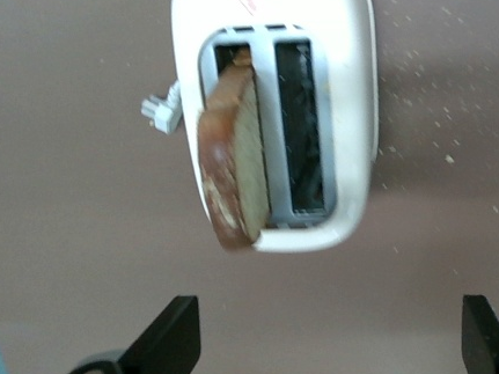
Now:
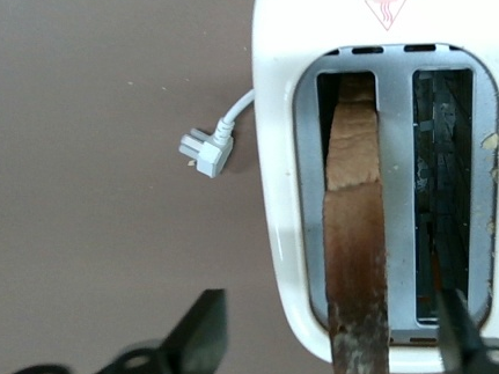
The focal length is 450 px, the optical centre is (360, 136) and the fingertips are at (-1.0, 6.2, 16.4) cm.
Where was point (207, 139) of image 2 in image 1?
[162, 102]
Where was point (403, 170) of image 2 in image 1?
[273, 108]
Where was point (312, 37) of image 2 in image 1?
[207, 20]
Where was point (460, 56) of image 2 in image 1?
[302, 32]
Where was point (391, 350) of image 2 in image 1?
[275, 231]
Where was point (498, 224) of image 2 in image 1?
[334, 142]
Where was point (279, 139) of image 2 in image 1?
[192, 89]
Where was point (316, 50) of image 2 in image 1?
[210, 28]
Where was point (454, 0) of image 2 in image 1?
out of view
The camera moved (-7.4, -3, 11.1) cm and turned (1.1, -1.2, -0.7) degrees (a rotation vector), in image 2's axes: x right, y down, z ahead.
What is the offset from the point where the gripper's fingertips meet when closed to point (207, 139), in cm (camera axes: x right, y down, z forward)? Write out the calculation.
In image 1: (162, 102)
Lens distortion: small, but there's too little parallax to triangulate reliably
Depth ≈ 35.6 cm
Right of the camera = (x − centre x) × depth / focal length = (207 − 360) × 35.6 / 450 = -12.1 cm
Down from the camera = (y − centre y) × depth / focal length = (139 − 136) × 35.6 / 450 = 0.2 cm
Offset = (right, down, depth) − fingertips = (-12.1, 0.2, 35.6) − (-1.0, 6.2, 16.4) = (-11.1, -6.0, 19.2) cm
If I closed now, would that point be between the fingertips? no
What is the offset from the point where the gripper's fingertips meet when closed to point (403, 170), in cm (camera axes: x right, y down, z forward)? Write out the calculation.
In image 1: (273, 108)
Lens distortion: small
Without the rotation = (273, 108) rotated by (-1.1, 1.2, 0.7) degrees = (283, 116)
Shift in x = 283 − 403 = -120 px
Pixels from centre = 283 − 360 = -77 px
Depth = (focal length × move right − pixels from centre × move ahead) / shift = (450 × (-7.4) − (-77) × 11.1) / (-120) = (-3330 − (-854.7)) / (-120) = -2475.3 / (-120) = 20.6 cm
Right of the camera = (x − centre x) × depth / focal length = (403 − 360) × 20.6 / 450 = 2.0 cm
Down from the camera = (y − centre y) × depth / focal length = (170 − 136) × 20.6 / 450 = 1.6 cm
Offset = (right, down, depth) − fingertips = (2.0, 1.6, 20.6) − (-1.0, 6.2, 16.4) = (3.0, -4.6, 4.2) cm
If I closed now, would that point be between the fingertips? no
